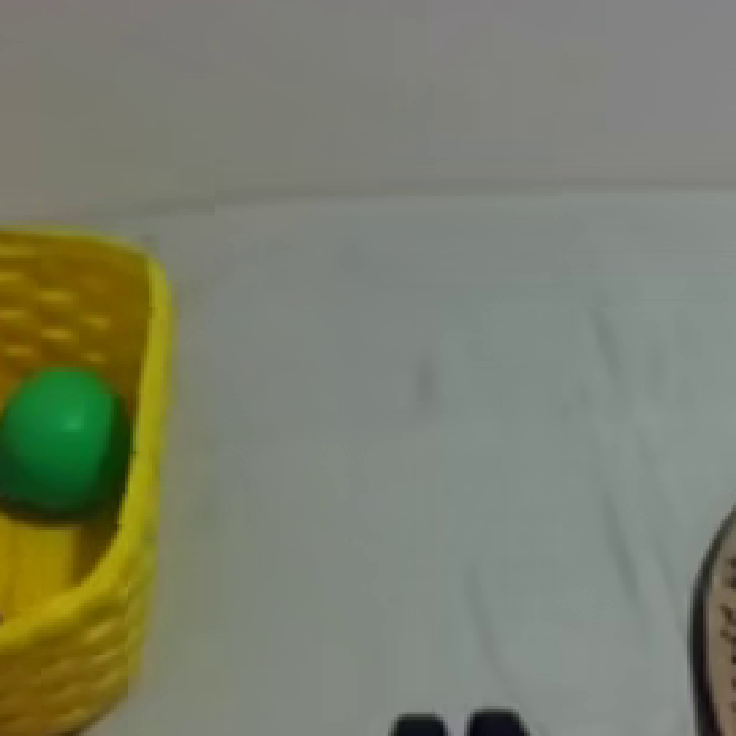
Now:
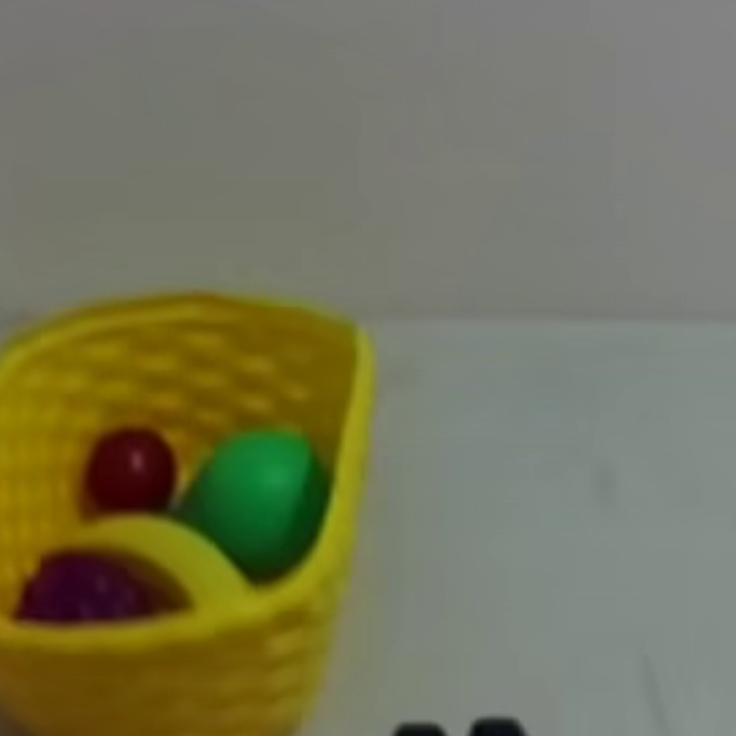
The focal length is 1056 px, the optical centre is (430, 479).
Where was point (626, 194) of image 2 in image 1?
[435, 68]
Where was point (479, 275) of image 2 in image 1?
[284, 158]
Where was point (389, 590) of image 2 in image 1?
[208, 518]
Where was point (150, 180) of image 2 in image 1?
out of view
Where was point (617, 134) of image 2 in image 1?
[424, 8]
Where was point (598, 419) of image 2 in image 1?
[413, 309]
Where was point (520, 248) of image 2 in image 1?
[325, 128]
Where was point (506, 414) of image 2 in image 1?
[317, 309]
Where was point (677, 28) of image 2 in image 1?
out of view
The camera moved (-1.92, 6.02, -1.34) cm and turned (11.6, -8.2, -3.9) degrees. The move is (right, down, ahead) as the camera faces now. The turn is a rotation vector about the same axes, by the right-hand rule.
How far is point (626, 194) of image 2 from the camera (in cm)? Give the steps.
Same point in image 1: (435, 68)
Lens distortion: too large to triangulate
Depth ≈ 62.1 cm
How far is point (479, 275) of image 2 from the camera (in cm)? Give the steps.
Same point in image 1: (284, 158)
Lens distortion: too large to triangulate
Depth ≈ 66.2 cm
